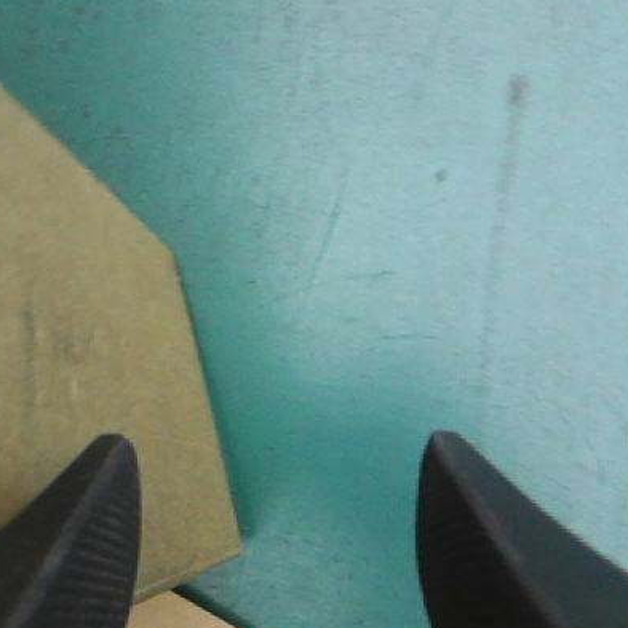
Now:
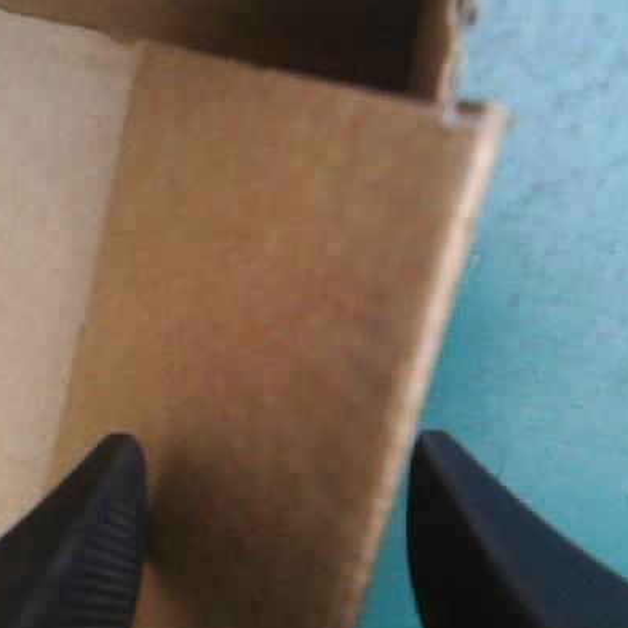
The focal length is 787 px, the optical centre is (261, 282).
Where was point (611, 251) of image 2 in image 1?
[403, 14]
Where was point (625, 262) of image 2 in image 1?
[412, 20]
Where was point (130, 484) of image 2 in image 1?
on the gripper
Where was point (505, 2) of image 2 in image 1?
out of view
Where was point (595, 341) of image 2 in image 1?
[400, 74]
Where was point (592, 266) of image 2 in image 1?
[392, 25]
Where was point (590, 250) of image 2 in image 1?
[389, 15]
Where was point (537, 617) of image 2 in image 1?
on the gripper
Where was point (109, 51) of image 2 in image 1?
out of view
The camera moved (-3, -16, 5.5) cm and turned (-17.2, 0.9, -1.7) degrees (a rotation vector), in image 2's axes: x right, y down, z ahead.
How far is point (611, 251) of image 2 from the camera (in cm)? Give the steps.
Same point in image 1: (403, 14)
Lens distortion: small
With the camera's turn undone = (403, 14) rotated by (17.2, -0.9, 1.7) degrees = (426, -283)
Shift in y = -283 - 251 = -534 px
Pixels from centre = -283 - 282 = -565 px
Depth = (focal length * move down - pixels from centre * move ahead) / shift = (787 * (-16) - (-565) * 5.5) / (-534) = (-12592 - (-3107.5)) / (-534) = -9484.5 / (-534) = 17.8 cm
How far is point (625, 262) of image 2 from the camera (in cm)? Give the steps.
Same point in image 1: (412, 20)
Lens distortion: small
With the camera's turn undone = (412, 20) rotated by (17.2, -0.9, 1.7) degrees = (436, -275)
Shift in y = -275 - 262 = -537 px
Pixels from centre = -275 - 282 = -557 px
Depth = (focal length * move down - pixels from centre * move ahead) / shift = (787 * (-16) - (-557) * 5.5) / (-537) = (-12592 - (-3063.5)) / (-537) = -9528.5 / (-537) = 17.7 cm
